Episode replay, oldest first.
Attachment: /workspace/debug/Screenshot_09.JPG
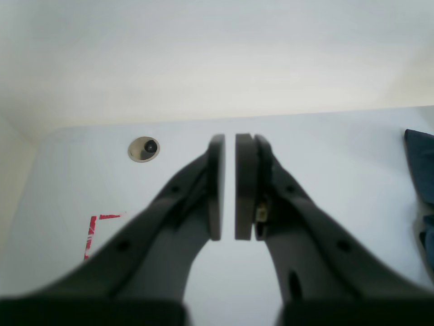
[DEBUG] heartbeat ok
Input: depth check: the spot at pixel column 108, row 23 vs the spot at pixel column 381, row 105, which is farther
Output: The spot at pixel column 381, row 105
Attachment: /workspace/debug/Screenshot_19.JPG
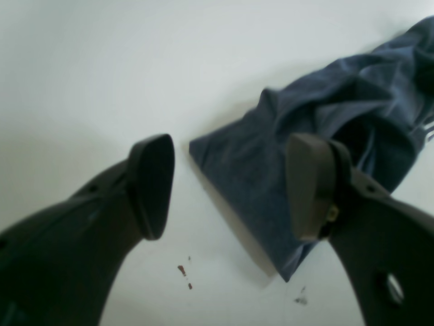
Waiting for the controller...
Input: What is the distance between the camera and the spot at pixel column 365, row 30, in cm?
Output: 31.7 cm
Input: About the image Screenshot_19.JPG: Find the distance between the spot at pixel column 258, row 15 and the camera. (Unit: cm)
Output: 28.0 cm
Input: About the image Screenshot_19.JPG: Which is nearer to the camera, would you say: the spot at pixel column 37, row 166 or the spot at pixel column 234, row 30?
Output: The spot at pixel column 37, row 166
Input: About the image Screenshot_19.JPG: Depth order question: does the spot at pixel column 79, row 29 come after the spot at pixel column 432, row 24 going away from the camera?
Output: No
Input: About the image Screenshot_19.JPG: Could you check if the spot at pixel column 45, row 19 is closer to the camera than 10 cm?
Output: No
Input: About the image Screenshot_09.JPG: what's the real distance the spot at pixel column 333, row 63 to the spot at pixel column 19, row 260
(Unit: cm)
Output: 71.4 cm
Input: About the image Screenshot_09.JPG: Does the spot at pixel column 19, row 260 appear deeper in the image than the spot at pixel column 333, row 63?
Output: No
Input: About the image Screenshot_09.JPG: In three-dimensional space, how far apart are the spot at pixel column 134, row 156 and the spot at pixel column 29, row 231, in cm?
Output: 22.6 cm
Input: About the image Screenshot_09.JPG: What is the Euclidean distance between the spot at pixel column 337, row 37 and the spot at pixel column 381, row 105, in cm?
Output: 24.6 cm
